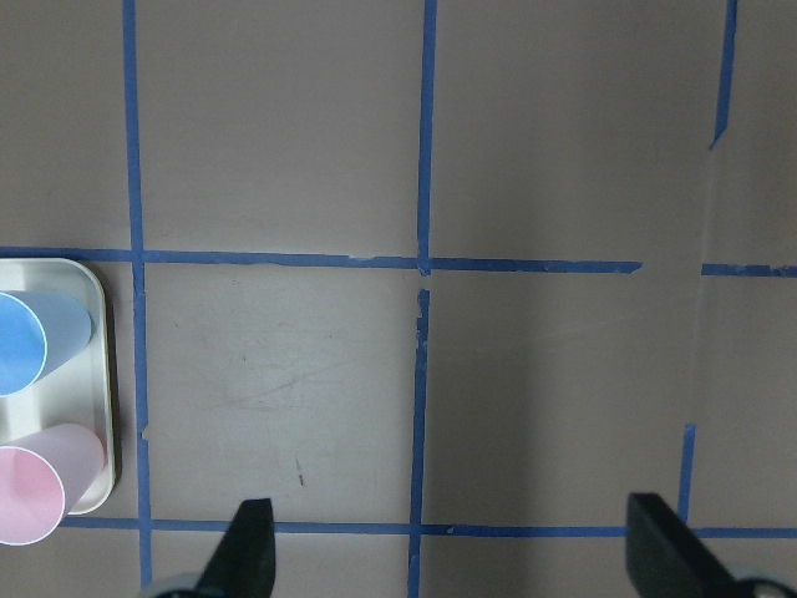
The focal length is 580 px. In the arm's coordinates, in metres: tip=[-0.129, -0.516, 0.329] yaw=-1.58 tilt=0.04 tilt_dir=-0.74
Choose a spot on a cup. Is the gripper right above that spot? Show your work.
Cup: at (45, 327)
Spot straight below the gripper: (410, 334)
Error right in the picture: about -0.261 m
Error up in the picture: about 0.024 m
Picture right, in the arm's axes = (cos(yaw), sin(yaw)) = (cos(-1.58), sin(-1.58)) = (-0.009, -1.000)
Picture up, in the arm's axes = (-sin(yaw), cos(yaw)) = (1.000, -0.009)
Move = error right * picture right + error up * picture up = -0.261 * (-0.009, -1.000) + 0.024 * (1.000, -0.009) = (0.026, 0.261) m
Target = tip + move = (-0.129, -0.516) + (0.026, 0.261) = (-0.103, -0.255) m
Length of the move = sqrt(0.026^2 + 0.261^2) = 0.262 m
Lined up (within 0.02 m)? 0.262 >= 0.02, so no
